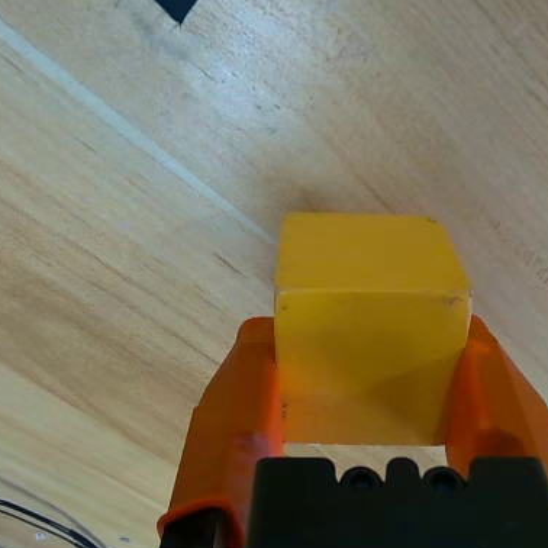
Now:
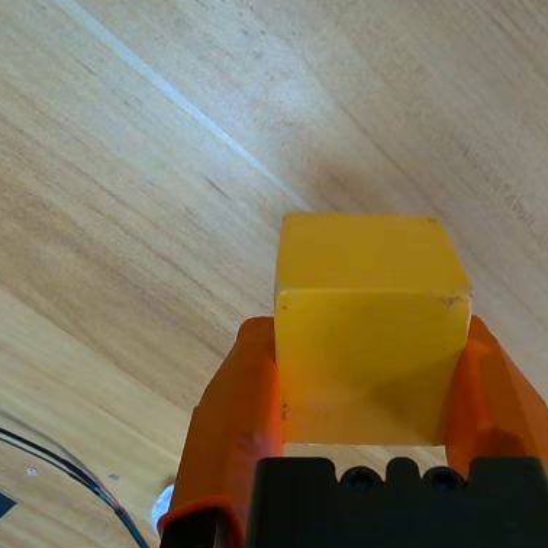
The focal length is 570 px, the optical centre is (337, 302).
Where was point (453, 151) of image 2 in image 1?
[482, 226]
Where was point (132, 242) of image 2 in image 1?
[139, 319]
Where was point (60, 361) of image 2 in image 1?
[66, 433]
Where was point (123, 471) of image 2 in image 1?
[134, 534]
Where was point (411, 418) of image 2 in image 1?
moved
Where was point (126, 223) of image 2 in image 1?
[132, 300]
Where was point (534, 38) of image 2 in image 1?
out of view
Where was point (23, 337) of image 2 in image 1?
[27, 410]
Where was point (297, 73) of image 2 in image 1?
[315, 148]
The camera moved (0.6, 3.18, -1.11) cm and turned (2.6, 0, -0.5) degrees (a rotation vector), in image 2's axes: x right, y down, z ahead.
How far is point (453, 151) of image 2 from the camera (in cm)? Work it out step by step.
Match in image 1: (482, 226)
Lens distortion: small
Corrected for the turn = (482, 226) rotated by (-2.6, 0, 0.5) degrees = (482, 253)
Shift in y = 253 - 151 = 102 px
Pixels from centre = 253 - 302 = -49 px
Depth = (focal length × move down - pixels from centre × move ahead) / shift = (570 × 3.18 - (-49) × (-1.11)) / 102 = (1812.6 - 54.39) / 102 = 1758.21 / 102 = 17.2 cm
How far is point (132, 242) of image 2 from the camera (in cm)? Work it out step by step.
Match in image 1: (139, 319)
Lens distortion: small
Corrected for the turn = (139, 319) rotated by (-2.6, 0, 0.5) degrees = (138, 343)
Shift in y = 343 - 242 = 101 px
Pixels from centre = 343 - 302 = 41 px
Depth = (focal length × move down - pixels from centre × move ahead) / shift = (570 × 3.18 - 41 × (-1.11)) / 101 = (1812.6 - (-45.51)) / 101 = 1858.11 / 101 = 18.4 cm
